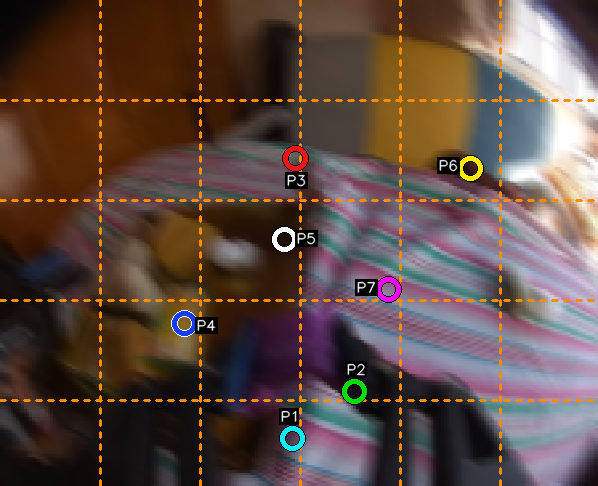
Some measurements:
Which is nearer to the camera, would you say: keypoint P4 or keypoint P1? Keypoint P1
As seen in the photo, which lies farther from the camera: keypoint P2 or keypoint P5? Keypoint P5
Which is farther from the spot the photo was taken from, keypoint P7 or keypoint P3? Keypoint P3
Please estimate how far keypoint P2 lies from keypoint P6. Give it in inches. 25.3 in
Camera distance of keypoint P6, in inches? 17.1 in
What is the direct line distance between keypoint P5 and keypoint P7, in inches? 5.8 in
